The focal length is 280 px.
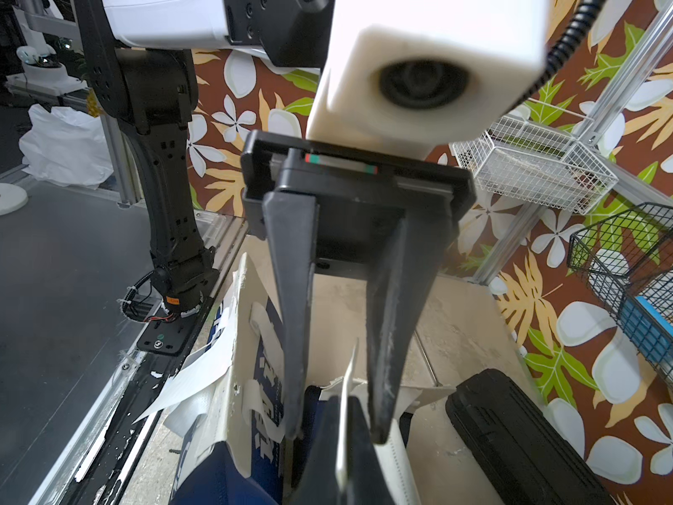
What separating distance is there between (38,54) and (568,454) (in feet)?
5.670

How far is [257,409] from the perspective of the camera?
0.276 meters

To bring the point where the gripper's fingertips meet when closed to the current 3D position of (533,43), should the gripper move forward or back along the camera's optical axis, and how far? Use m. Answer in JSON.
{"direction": "back", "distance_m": 0.046}

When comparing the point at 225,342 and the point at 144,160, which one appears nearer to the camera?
the point at 225,342

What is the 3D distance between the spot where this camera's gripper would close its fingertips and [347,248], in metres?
0.074

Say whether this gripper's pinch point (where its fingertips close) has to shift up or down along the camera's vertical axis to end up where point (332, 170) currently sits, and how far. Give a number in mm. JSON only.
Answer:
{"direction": "up", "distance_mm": 82}

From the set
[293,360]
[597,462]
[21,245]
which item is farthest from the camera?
[21,245]

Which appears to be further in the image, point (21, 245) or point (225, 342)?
point (21, 245)

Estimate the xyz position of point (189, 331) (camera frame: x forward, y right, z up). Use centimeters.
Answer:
(52.2, -26.9, -13.5)

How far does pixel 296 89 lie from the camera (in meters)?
0.595

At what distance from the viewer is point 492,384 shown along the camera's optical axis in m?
0.516

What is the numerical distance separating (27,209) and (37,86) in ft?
2.080

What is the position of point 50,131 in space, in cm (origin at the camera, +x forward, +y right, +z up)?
(63.1, -62.8, 24.7)

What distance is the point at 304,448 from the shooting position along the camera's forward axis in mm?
390

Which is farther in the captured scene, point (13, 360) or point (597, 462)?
point (597, 462)

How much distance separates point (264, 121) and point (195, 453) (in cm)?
59.6

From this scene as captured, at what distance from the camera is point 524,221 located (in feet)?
2.459

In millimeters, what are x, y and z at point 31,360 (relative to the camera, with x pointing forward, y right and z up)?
(440, -465, -154)

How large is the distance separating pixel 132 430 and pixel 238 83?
60.0 centimetres

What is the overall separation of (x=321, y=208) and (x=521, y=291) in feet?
2.669

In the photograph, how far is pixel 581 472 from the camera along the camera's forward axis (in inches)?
17.11

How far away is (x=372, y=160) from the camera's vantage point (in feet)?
0.398

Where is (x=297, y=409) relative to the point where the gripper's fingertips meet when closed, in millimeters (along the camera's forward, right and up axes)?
(4, -16, -1)

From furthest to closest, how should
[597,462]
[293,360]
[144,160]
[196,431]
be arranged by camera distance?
[597,462] > [144,160] > [196,431] > [293,360]

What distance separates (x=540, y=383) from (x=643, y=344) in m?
0.351

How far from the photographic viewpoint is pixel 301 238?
0.105 m

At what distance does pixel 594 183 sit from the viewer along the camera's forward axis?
54.6 centimetres
